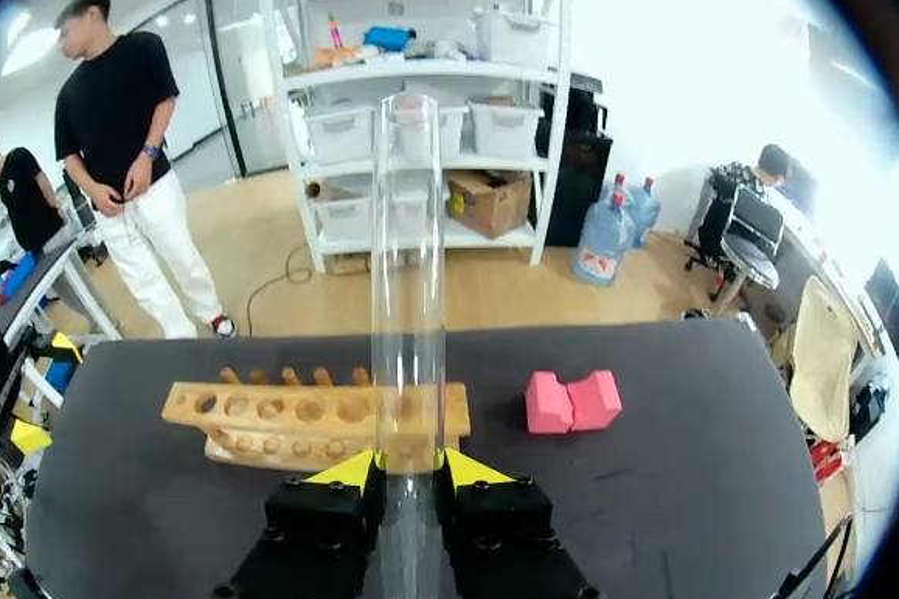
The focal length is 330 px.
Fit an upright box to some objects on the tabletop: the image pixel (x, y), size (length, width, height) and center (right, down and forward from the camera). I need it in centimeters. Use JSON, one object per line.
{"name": "pink block", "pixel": [548, 405], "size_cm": [4.5, 3.9, 3.7], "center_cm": [9.1, 9.5, 27.9]}
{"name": "pink block", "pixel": [595, 399], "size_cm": [4.1, 4.1, 3.9], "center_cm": [13.6, 9.5, 28.0]}

